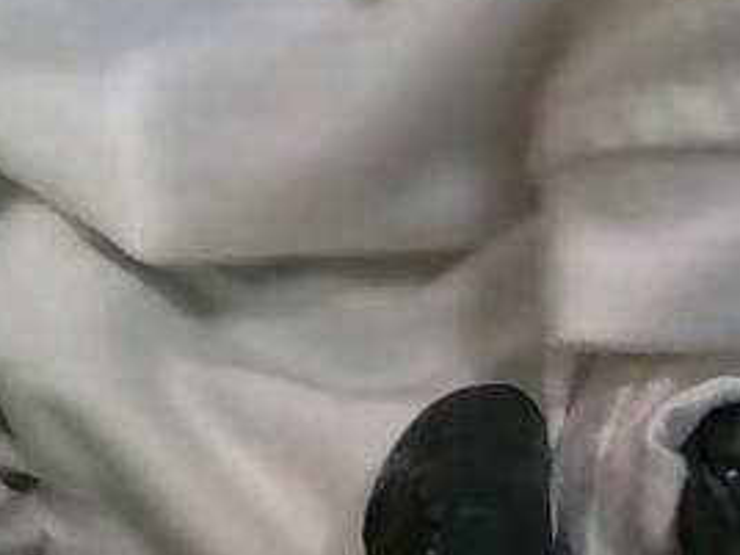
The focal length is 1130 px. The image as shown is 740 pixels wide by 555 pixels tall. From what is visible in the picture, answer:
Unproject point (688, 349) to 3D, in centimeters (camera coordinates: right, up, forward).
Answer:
(2.4, -0.5, 8.2)

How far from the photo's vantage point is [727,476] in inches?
2.88

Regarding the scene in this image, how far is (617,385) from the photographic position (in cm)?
8.3

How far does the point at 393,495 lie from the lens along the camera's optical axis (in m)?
0.075

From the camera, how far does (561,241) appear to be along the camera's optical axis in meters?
0.087

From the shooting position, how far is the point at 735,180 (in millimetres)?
85

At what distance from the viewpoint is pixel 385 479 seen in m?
0.079

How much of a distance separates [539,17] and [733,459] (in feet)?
0.140

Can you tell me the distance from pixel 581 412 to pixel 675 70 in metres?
0.027

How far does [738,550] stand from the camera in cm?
6.8

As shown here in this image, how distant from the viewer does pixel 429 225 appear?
4.48 inches

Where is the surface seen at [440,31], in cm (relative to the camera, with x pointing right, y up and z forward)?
(0.7, 2.2, 10.4)

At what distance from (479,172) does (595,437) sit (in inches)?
1.41

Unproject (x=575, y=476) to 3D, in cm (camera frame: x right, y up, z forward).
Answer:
(1.5, -1.4, 8.0)

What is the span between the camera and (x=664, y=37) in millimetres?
86
